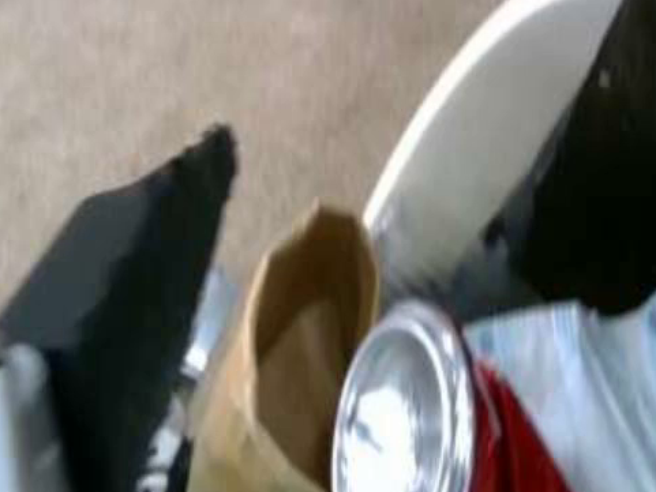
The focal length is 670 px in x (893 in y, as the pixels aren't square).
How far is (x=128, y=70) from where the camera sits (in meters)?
1.159

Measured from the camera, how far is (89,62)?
1.220 metres

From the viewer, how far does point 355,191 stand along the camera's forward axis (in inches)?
32.49

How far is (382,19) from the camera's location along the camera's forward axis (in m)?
0.979

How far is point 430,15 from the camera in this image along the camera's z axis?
0.946 meters

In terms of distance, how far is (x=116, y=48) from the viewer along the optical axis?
47.59 inches

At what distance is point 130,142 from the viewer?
3.459 feet

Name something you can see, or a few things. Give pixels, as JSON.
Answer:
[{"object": "brown paper carton", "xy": [280, 409]}, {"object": "crushed red can", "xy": [416, 450]}, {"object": "white wrapper", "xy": [628, 438]}]
